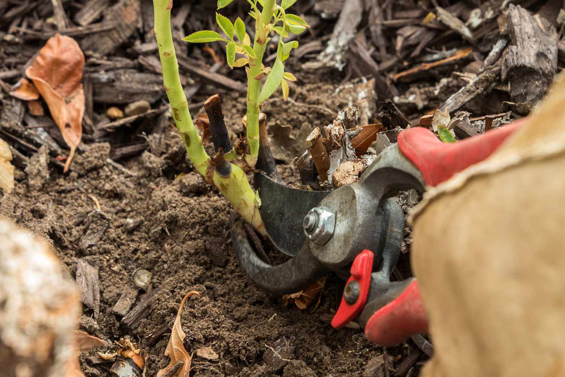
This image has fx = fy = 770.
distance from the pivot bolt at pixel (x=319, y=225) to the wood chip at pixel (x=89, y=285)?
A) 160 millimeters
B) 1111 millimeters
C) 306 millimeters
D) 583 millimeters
A

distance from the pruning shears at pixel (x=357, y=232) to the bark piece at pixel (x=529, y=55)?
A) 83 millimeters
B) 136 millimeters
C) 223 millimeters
C

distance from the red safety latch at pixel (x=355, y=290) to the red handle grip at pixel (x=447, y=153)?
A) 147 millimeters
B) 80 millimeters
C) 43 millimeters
B

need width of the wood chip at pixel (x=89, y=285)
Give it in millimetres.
13 millimeters

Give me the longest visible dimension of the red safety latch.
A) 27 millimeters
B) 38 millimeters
B

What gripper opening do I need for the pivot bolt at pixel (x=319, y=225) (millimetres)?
16 millimeters

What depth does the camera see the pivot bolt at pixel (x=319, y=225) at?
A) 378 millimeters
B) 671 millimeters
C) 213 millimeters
A

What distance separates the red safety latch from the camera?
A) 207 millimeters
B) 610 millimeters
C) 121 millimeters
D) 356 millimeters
D

